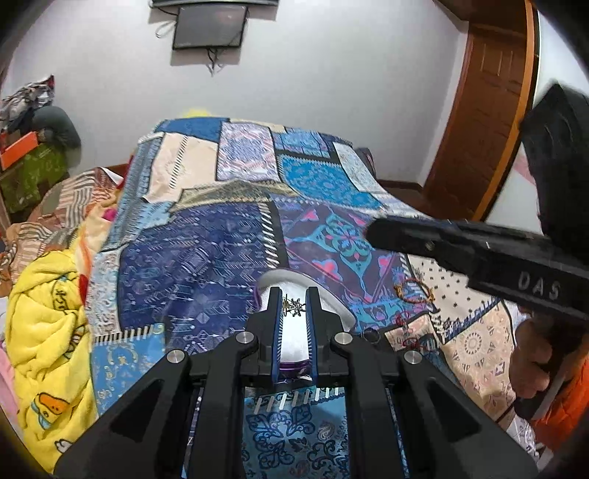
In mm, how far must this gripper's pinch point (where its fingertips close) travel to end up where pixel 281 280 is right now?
89

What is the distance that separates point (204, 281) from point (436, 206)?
7.317 ft

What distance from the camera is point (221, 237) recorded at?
257mm

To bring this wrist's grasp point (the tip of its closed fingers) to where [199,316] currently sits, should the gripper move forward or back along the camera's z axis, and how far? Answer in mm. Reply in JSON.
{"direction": "forward", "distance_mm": 59}

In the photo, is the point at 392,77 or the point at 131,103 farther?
the point at 392,77

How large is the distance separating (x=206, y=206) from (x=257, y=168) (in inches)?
12.54

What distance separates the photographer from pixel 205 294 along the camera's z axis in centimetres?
20.7

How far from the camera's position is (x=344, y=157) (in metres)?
0.745

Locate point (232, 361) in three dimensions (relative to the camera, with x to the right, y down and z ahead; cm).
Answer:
(-2.2, 4.2, 6.7)

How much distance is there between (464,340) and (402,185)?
2.140m

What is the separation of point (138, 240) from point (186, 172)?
0.302 m

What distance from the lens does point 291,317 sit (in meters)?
0.192

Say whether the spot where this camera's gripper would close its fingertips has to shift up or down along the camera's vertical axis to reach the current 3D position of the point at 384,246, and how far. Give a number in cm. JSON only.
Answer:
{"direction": "up", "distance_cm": 3.0}

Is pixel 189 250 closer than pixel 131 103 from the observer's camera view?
Yes

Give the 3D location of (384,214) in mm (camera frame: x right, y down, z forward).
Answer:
(201, -52, 480)

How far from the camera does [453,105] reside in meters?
1.445

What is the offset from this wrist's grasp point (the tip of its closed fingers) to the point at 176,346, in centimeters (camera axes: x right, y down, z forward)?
(-10.5, 6.1, 3.2)

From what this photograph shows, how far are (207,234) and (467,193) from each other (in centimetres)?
204.7

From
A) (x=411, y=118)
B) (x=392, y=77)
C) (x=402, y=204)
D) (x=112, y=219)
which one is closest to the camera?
(x=112, y=219)

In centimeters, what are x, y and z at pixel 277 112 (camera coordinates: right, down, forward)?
(-11.5, -79.8, 129.5)

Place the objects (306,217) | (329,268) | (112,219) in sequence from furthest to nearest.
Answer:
(112,219), (306,217), (329,268)

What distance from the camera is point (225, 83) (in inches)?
41.69

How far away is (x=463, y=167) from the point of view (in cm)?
150.6

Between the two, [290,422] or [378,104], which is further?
[378,104]

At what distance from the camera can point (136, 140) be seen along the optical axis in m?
1.072

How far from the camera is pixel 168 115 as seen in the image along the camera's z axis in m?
1.059

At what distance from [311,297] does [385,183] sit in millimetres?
2115
